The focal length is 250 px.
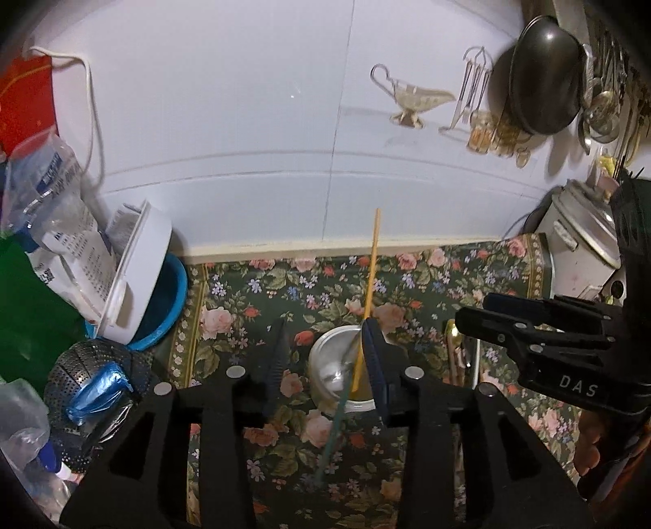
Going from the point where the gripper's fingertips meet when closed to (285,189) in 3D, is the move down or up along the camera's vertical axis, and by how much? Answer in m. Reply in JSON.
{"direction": "up", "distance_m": 0.138}

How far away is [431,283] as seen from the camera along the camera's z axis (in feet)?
1.445

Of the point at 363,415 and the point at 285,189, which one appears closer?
the point at 363,415

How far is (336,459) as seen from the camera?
22.5 centimetres

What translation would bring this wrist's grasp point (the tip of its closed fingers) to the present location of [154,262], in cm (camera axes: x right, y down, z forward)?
(-17.8, -3.5, 8.6)

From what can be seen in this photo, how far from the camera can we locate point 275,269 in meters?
0.415

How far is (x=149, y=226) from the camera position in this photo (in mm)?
219

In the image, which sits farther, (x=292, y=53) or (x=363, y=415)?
(x=363, y=415)

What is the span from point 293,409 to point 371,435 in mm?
101

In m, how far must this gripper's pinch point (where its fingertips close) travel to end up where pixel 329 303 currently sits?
0.257

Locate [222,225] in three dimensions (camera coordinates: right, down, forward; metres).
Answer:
(-0.161, -0.058, 0.361)

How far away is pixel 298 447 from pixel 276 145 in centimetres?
37.1

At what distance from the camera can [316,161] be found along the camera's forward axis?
0.318 meters

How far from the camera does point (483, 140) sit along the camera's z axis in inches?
12.58

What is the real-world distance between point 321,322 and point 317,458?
7.70 inches

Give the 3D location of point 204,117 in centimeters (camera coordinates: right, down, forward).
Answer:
(-14.8, -17.7, 24.1)

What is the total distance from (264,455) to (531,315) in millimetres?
298

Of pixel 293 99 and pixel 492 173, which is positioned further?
pixel 492 173

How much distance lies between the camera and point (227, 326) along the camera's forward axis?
335 mm

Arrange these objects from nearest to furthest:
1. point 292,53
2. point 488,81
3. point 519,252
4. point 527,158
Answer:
point 292,53, point 488,81, point 527,158, point 519,252

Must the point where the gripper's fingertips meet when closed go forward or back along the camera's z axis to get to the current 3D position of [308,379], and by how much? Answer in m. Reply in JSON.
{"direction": "forward", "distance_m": 0.166}

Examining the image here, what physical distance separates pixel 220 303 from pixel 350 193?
26.2cm

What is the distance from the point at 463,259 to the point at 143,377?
0.576 meters

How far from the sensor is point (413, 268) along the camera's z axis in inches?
18.01

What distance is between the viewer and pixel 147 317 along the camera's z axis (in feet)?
0.933

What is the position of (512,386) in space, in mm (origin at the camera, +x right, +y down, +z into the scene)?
(302, 201, 285)

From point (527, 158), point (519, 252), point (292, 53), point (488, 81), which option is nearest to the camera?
point (292, 53)
